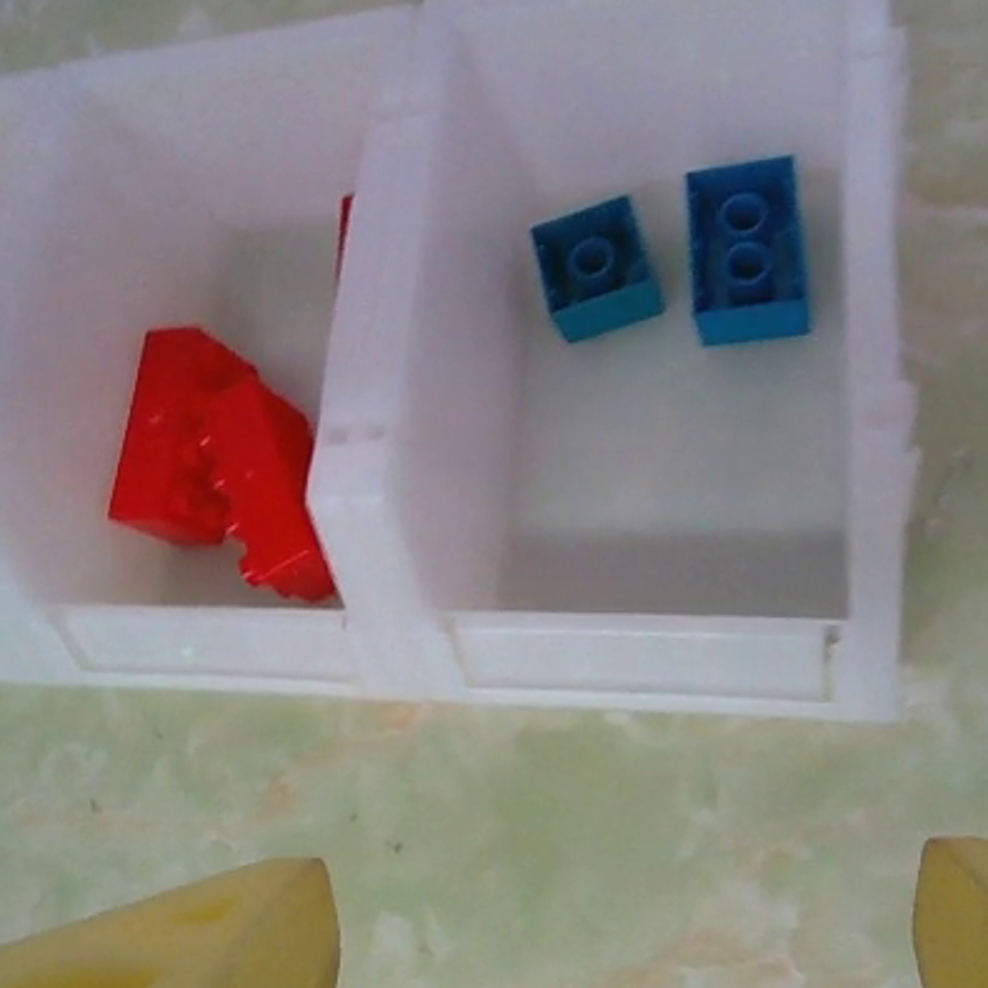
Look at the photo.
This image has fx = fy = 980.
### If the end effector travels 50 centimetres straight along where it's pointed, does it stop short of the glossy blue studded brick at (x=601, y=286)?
no

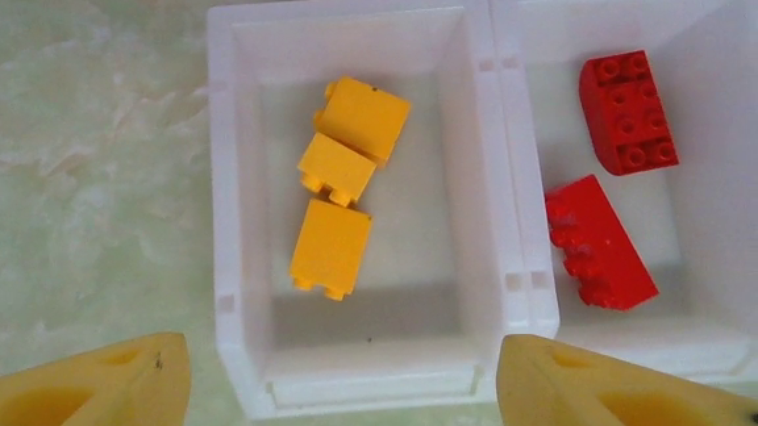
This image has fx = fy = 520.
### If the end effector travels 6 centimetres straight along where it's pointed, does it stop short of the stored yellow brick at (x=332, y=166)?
yes

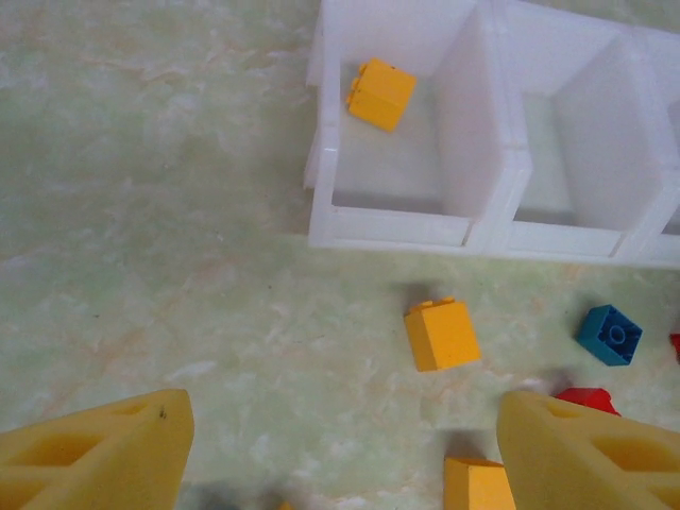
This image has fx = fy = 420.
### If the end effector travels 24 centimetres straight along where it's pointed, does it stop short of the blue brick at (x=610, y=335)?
no

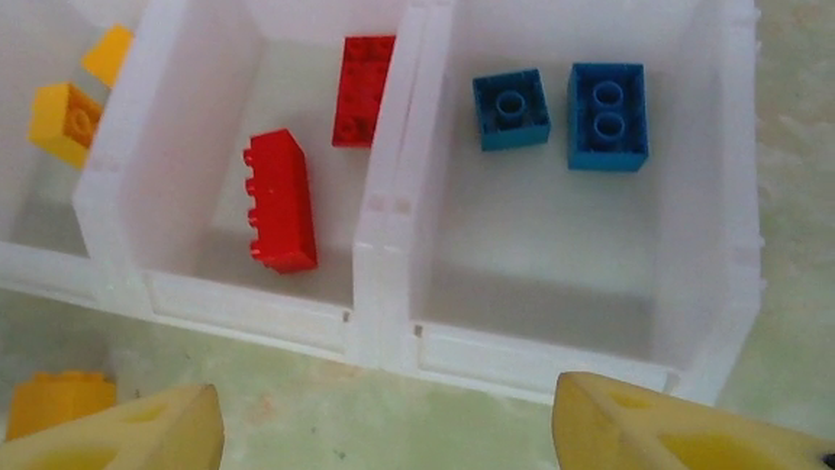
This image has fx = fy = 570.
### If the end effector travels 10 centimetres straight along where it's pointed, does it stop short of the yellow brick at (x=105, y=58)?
yes

